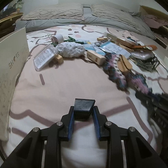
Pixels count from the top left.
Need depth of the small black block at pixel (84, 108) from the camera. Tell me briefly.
About 10.3 cm from the camera.
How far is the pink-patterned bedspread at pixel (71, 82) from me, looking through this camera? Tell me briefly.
The camera is 15.3 cm from the pink-patterned bedspread at pixel (71, 82).
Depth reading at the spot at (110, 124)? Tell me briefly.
7.3 cm or so.
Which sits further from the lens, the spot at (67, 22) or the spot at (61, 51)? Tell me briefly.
My answer is the spot at (67, 22).
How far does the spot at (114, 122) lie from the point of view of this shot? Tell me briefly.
Looks like 10.5 cm.
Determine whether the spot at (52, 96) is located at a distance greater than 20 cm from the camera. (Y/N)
N
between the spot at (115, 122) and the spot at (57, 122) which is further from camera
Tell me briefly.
The spot at (115, 122) is further away.
